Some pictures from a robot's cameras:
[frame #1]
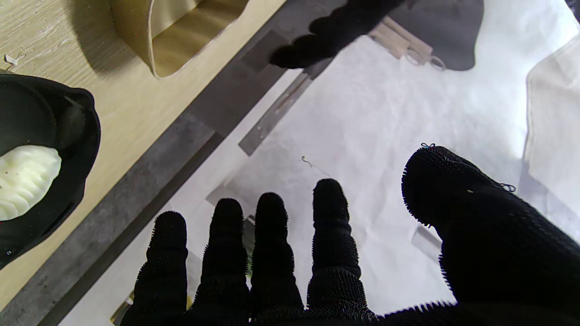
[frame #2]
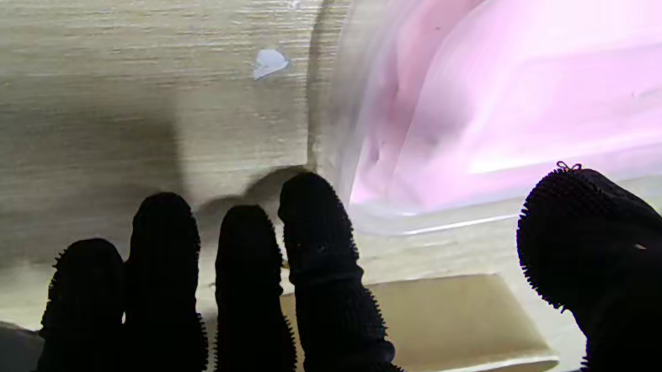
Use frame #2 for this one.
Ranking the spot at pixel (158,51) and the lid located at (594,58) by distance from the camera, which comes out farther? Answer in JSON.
{"answer": "lid located at (594,58)"}
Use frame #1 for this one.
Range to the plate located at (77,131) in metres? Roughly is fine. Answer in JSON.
{"answer_m": 0.21}
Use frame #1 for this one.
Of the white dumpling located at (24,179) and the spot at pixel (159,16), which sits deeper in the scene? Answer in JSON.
{"answer": "spot at pixel (159,16)"}
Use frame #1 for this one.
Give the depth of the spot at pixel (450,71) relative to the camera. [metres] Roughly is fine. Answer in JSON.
{"answer_m": 0.70}
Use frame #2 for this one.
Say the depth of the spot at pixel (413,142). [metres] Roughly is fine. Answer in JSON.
{"answer_m": 0.14}
